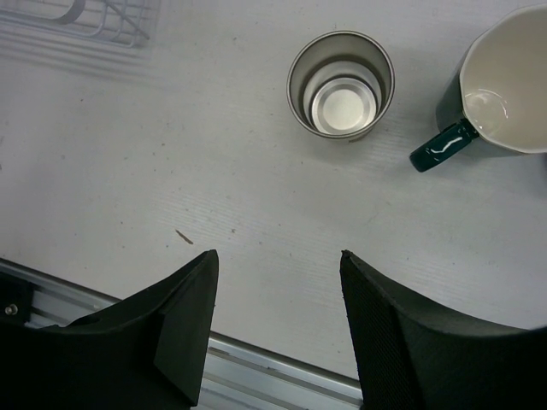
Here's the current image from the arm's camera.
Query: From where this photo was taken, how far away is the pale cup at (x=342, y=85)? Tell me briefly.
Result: Close to 12.4 inches.
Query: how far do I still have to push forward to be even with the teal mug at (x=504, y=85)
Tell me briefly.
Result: I'd say 6.0 inches.
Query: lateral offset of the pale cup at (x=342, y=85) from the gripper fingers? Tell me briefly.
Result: I'd say 2.3 inches right.
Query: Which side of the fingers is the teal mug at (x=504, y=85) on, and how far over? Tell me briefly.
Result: Should be 6.7 inches right.
